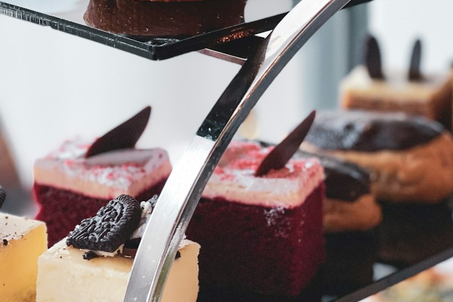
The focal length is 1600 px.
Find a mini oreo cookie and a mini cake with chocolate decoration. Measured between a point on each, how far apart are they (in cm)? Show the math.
Mini oreo cookie: pixel (108, 226), depth ~ 42.2 cm
Mini cake with chocolate decoration: pixel (262, 218), depth ~ 47.1 cm
Gap across the image ~ 4.5 cm
Depth gap = 47.1 - 42.2 = 4.9 cm
Distance = sqrt(gap across the image**2 + depth gap**2) = sqrt(4.5**2 + 4.9**2) = 6.7 cm
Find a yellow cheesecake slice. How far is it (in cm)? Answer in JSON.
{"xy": [102, 297], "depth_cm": 42.1}
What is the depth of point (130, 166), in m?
0.473
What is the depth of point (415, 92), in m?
0.592
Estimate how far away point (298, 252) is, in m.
0.466
